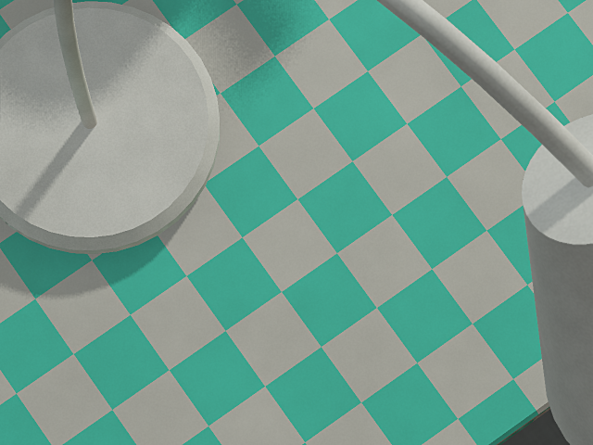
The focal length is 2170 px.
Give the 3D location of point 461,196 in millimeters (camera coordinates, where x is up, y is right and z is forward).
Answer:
(12, 77, 1010)

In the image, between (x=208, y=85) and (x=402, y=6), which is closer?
(x=402, y=6)

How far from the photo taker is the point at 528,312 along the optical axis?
0.998 meters

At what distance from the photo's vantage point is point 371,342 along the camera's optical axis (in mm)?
995

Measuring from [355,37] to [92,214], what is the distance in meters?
0.152

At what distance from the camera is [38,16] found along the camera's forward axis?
39.91 inches

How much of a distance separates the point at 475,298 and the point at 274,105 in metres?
0.131

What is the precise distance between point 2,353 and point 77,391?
39 mm

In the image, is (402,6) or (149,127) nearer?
(402,6)

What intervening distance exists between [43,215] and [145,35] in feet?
0.318

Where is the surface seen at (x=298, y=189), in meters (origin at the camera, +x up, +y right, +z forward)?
(0.015, 0.001, 1.011)

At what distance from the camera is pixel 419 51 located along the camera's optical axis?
102.6 centimetres

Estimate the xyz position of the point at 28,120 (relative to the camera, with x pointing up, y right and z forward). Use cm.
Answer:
(4.7, -12.3, 100.0)

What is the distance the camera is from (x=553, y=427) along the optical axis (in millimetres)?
1689

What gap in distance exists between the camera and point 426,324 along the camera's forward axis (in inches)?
39.25

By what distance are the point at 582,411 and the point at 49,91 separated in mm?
459

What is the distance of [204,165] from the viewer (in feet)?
3.271

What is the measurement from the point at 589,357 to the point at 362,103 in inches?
17.86

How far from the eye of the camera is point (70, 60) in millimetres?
889

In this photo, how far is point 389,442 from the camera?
985mm

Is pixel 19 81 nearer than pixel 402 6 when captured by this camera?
No
